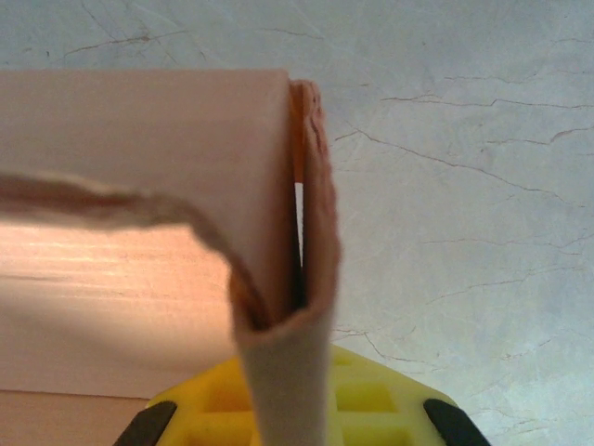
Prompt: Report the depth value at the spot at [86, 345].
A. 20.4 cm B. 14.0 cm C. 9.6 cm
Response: C

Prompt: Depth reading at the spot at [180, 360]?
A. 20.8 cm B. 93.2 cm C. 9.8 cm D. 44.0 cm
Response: C

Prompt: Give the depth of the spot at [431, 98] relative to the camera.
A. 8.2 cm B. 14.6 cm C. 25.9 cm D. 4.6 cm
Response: B

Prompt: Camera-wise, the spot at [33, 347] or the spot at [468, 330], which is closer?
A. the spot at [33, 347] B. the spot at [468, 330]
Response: A

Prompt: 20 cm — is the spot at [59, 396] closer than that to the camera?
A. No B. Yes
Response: B

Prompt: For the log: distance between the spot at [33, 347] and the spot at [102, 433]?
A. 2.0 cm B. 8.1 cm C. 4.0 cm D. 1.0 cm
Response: C

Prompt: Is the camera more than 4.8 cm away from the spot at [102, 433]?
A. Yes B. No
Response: A

